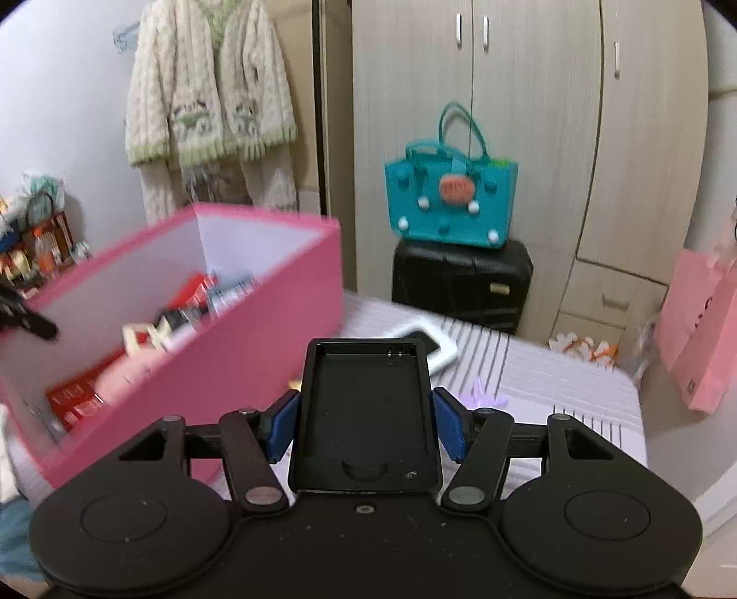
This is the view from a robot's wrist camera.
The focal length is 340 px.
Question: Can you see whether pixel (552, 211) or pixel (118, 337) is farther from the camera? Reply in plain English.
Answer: My answer is pixel (552, 211).

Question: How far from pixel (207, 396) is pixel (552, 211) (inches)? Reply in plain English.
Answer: It comes to 37.5 inches.

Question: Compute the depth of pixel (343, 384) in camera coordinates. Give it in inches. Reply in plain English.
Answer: Somewhere near 5.2 inches.

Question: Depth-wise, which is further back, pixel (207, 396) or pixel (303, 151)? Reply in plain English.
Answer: Pixel (303, 151), by depth.

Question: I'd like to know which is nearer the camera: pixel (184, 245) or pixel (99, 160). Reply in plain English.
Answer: Pixel (184, 245) is in front.

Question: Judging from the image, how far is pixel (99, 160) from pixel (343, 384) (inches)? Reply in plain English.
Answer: The distance is about 61.7 inches.

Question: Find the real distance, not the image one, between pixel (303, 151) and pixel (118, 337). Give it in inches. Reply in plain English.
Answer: It's about 42.2 inches.

